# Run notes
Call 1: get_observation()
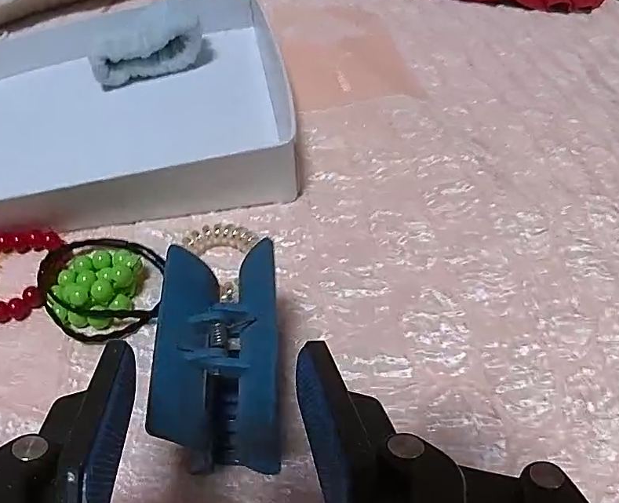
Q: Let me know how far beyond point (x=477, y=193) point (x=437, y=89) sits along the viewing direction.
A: around 2.3 inches
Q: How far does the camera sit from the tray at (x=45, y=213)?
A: around 7.8 inches
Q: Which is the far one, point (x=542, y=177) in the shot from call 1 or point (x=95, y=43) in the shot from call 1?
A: point (x=95, y=43) in the shot from call 1
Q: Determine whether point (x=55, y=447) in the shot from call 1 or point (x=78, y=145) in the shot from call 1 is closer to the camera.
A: point (x=55, y=447) in the shot from call 1
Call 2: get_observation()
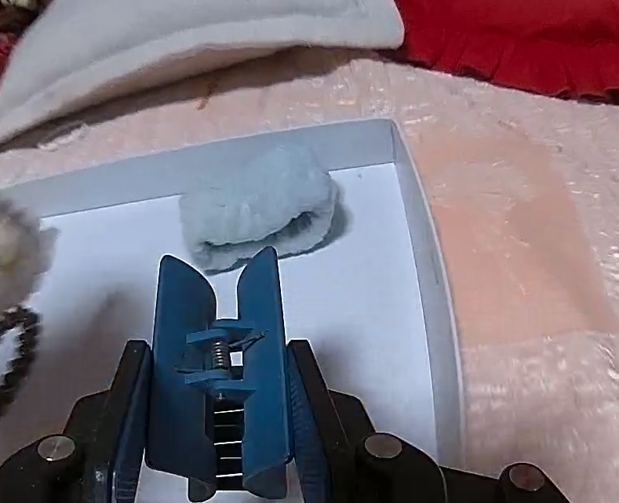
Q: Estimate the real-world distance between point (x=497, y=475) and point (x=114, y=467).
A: around 5.9 inches
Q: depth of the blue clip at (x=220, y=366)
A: around 4.6 inches
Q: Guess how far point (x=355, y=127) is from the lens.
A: around 10.8 inches
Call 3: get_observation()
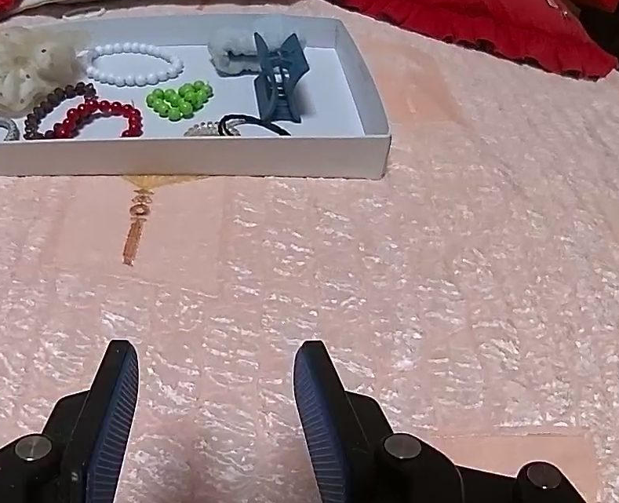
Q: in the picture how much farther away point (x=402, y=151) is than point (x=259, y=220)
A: around 2.4 inches
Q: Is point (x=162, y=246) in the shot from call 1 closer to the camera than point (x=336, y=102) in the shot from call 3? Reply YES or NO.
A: YES
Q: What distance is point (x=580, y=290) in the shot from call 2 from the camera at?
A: around 8.1 inches
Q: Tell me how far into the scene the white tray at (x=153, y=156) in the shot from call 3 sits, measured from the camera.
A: around 11.1 inches
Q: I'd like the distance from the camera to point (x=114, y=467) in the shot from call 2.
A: around 2.8 inches
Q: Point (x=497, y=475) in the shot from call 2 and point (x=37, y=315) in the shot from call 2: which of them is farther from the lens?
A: point (x=37, y=315) in the shot from call 2
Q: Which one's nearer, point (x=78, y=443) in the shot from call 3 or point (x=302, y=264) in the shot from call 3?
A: point (x=78, y=443) in the shot from call 3
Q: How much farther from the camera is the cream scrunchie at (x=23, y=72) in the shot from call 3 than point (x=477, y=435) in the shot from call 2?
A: 5.7 inches
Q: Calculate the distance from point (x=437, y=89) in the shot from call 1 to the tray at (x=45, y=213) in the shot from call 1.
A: around 9.2 inches
